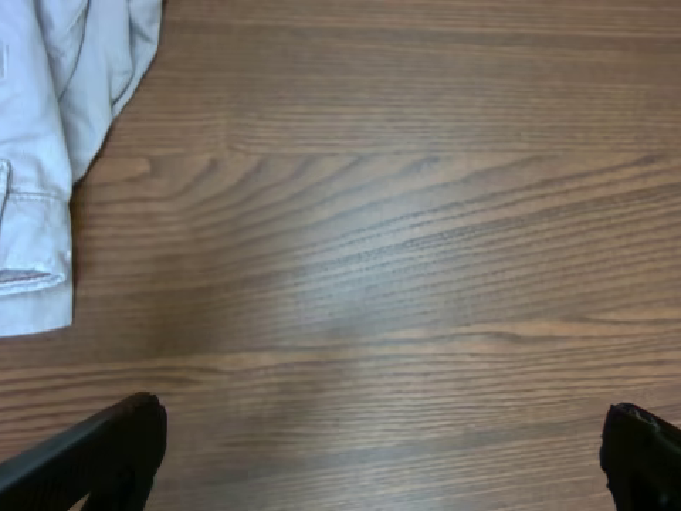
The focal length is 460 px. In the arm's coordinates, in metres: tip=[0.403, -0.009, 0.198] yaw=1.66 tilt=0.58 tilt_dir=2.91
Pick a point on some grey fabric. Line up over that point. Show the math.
Grey fabric: pixel (39, 61)
Spot straight below the gripper: (318, 337)
Error right in the image ~ -0.145 m
Error up in the image ~ 0.141 m
Image right, in the arm's axes = (cos(yaw), sin(yaw)) = (cos(1.66), sin(1.66)) = (-0.089, 0.996)
Image up, in the arm's axes = (-sin(yaw), cos(yaw)) = (-0.996, -0.089)
Move = error right * image right + error up * image up = -0.145 * (-0.089, 0.996) + 0.141 * (-0.996, -0.089) = (-0.128, -0.157) m
Target = tip + move = (0.403, -0.009) + (-0.128, -0.157) = (0.275, -0.166) m
Distance to move = sqrt((-0.128)**2 + (-0.157)**2) = 0.203 m
Lined up before the move (within 0.02 m)? 0.203 >= 0.02, so no
